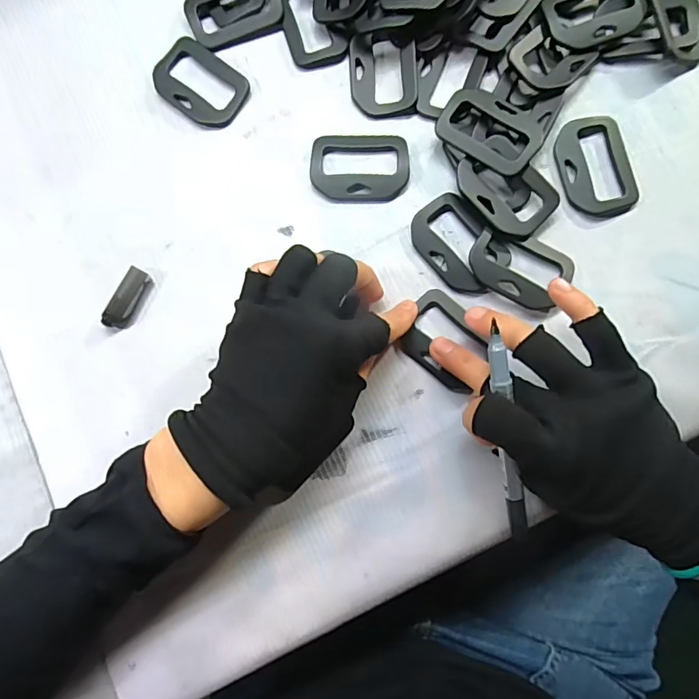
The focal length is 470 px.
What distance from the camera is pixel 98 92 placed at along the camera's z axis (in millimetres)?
312

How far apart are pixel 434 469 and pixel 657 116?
0.849 feet

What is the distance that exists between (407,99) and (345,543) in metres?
0.275

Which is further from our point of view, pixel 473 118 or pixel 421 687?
pixel 421 687

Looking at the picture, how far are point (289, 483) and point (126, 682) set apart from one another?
14.4 centimetres

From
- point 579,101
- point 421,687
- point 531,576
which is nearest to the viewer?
point 579,101

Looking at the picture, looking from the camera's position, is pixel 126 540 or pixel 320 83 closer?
pixel 126 540

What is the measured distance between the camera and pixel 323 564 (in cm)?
27.5

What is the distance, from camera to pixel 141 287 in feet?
0.956

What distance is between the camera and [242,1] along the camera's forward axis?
31.2 centimetres

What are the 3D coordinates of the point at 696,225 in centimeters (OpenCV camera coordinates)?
(21.3, -7.6, 29.0)

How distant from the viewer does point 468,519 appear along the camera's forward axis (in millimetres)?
276

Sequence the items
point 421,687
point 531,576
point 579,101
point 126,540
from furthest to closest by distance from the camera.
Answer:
point 531,576 > point 421,687 > point 579,101 > point 126,540

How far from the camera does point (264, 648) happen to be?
27.2 cm

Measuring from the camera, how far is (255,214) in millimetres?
298

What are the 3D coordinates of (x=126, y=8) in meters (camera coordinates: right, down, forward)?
(-0.149, -0.228, 0.314)

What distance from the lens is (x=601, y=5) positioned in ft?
0.984

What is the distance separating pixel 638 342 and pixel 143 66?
0.358m

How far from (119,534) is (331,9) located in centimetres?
32.6

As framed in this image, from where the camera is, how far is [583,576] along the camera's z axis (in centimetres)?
39.5

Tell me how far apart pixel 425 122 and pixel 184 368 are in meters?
0.216

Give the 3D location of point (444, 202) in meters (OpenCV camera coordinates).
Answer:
(0.058, -0.090, 0.288)

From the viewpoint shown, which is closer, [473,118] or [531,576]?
[473,118]
